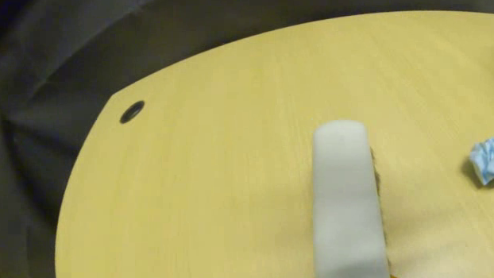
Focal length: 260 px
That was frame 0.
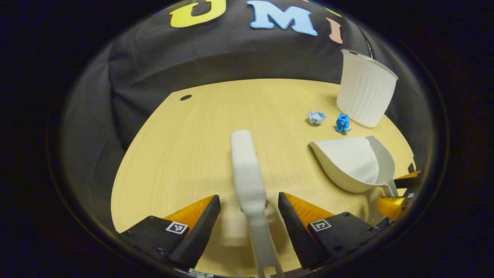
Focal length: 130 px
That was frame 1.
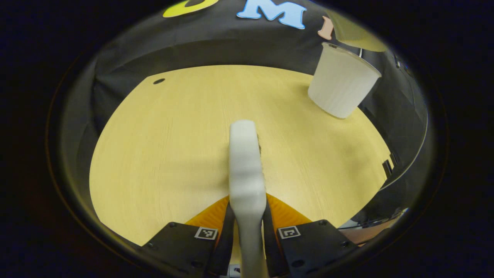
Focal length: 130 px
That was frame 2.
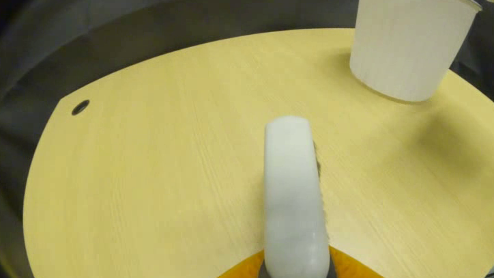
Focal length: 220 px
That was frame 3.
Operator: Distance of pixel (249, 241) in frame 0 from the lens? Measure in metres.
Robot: It's about 0.189 m away.
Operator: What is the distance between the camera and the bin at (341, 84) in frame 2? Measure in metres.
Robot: Maybe 0.246 m.
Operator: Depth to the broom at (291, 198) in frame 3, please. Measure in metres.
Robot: Roughly 0.123 m.
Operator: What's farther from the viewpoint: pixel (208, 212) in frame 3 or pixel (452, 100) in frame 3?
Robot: pixel (452, 100) in frame 3
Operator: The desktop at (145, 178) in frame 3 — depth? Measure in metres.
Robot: Roughly 0.252 m from the viewpoint.
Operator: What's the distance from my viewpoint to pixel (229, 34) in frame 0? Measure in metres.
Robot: The camera is 0.489 m from pixel (229, 34) in frame 0.
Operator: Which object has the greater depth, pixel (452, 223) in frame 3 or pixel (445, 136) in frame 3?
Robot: Pixel (445, 136) in frame 3 is further.
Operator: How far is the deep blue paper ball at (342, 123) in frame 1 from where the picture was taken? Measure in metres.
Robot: Approximately 0.256 m.
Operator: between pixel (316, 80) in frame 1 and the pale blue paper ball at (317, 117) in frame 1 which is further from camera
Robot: Pixel (316, 80) in frame 1 is farther.
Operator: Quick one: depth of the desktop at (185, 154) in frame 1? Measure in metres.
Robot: Roughly 0.263 m.
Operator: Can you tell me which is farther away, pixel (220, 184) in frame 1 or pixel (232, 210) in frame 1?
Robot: That would be pixel (220, 184) in frame 1.
